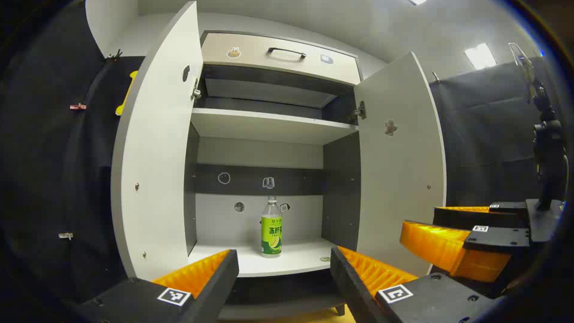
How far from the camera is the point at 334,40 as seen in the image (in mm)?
1769

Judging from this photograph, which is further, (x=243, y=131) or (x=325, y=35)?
(x=325, y=35)

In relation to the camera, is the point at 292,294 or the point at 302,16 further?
the point at 302,16

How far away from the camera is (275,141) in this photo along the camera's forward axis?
718 millimetres

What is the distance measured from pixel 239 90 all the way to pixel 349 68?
0.388 metres

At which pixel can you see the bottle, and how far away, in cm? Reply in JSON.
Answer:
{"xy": [271, 235], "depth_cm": 50.8}

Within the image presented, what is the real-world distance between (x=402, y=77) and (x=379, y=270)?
1.465 feet

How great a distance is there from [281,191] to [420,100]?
56.1cm

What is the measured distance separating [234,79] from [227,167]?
0.342 metres

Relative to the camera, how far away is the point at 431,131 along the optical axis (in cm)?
29.1

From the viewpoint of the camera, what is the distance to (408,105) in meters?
0.346

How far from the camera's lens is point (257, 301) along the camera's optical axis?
0.479m

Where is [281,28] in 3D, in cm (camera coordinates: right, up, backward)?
(-4.3, 162.0, -161.1)

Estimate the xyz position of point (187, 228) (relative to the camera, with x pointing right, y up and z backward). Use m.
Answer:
(-0.275, -0.211, -0.455)

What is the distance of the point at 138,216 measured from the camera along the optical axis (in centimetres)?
17.3

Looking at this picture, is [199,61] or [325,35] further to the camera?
[325,35]

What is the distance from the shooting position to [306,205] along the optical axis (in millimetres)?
729

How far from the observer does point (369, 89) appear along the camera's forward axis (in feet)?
1.569

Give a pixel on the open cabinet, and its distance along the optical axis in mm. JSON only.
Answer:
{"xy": [271, 121], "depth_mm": 505}
